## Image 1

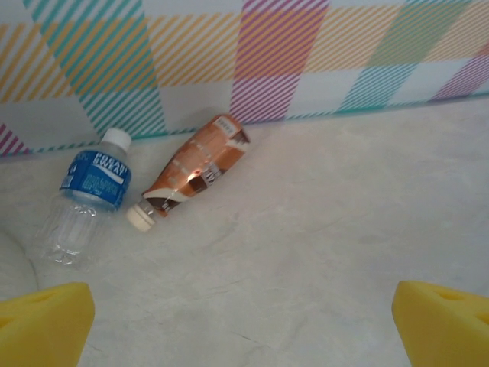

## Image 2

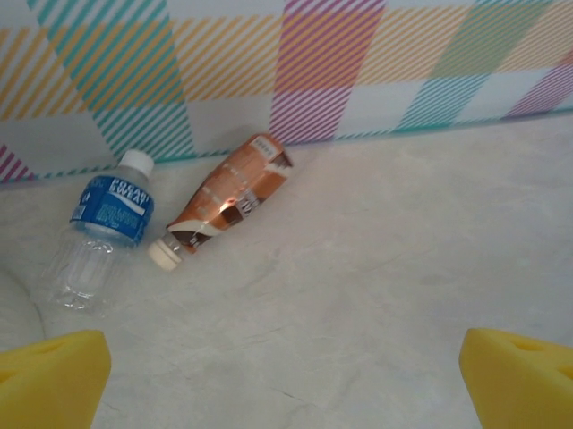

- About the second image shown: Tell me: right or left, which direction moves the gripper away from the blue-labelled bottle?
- right
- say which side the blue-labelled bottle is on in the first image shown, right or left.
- left
